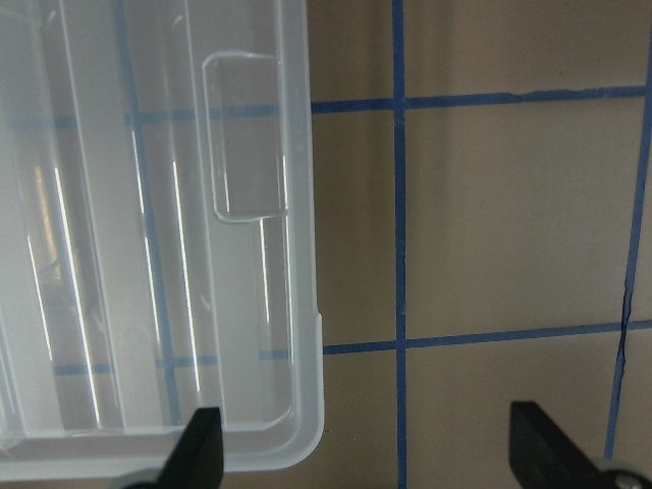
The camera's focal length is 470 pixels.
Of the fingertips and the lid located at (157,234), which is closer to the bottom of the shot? the fingertips
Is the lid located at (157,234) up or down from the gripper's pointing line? up
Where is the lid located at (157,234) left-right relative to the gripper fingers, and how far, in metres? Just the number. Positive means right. -0.174
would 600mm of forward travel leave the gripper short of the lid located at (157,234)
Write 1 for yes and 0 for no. 0
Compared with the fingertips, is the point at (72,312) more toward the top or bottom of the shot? top
